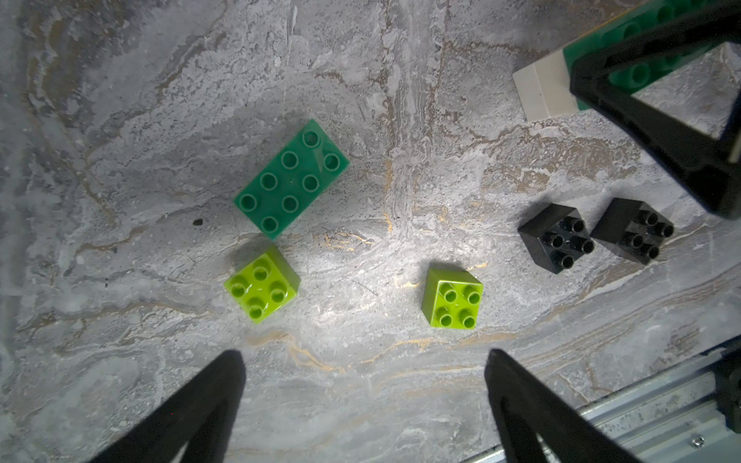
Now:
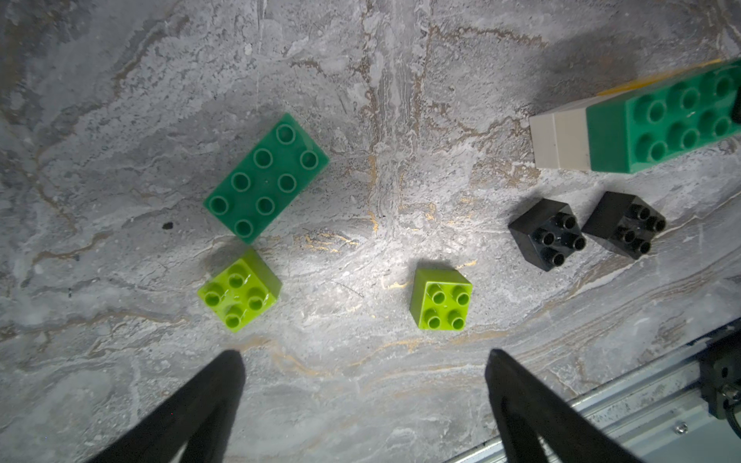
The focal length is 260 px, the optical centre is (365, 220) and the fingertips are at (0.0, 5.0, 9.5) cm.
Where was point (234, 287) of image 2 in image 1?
[258, 280]
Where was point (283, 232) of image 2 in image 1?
[303, 230]
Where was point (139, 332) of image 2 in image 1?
[166, 322]
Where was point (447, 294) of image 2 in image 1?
[458, 293]
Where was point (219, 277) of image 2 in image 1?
[244, 271]
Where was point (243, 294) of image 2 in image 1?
[266, 287]
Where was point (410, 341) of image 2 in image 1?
[421, 340]
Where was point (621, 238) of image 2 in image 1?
[629, 242]
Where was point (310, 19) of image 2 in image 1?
[334, 35]
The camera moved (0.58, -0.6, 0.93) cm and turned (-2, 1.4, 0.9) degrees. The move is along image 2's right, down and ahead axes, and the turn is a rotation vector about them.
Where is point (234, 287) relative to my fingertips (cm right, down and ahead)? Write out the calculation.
Match in image 1: (258, 280)
Lens distortion: small
Without the rotation = (258, 280) rotated by (2, -1.4, -0.9) degrees = (252, 273)
Parallax in x = 252 − 234 = 18 px
Pixels from centre = 252 − 365 = -113 px
Depth = (focal length × move right − pixels from centre × move ahead) ÷ parallax = (260 × 0.58 − (-113) × 0.93) ÷ 18 = (150.8 − (-105.09)) ÷ 18 = 255.89 ÷ 18 = 14.2 cm
Right of the camera ≈ -7.2 cm
Down from the camera ≈ 3.4 cm
From the fingertips = (right, down, depth) − fingertips = (-7.2, 3.4, 14.2) − (0.0, 5.0, 9.5) = (-7.2, -1.6, 4.7) cm
Would closing now pinch that exact spot? no
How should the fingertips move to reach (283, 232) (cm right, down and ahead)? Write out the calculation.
Match in image 1: (303, 230)
Lens distortion: small
Without the rotation = (303, 230) rotated by (2, -1.4, -0.9) degrees = (296, 222)
Parallax in x = 296 − 283 = 13 px
Pixels from centre = 296 − 365 = -69 px
Depth = (focal length × move right − pixels from centre × move ahead) ÷ parallax = (260 × 0.58 − (-69) × 0.93) ÷ 13 = (150.8 − (-64.17)) ÷ 13 = 214.97 ÷ 13 = 16.5 cm
Right of the camera = (x − centre x) × depth ÷ focal length = (283 − 365) × 16.5 ÷ 260 = -5.2 cm
Down from the camera = (y − centre y) × depth ÷ focal length = (232 − 220) × 16.5 ÷ 260 = 0.8 cm
From the fingertips = (right, down, depth) − fingertips = (-5.2, 0.8, 16.5) − (0.0, 5.0, 9.5) = (-5.2, -4.2, 7.0) cm
Would closing now pinch that exact spot? no
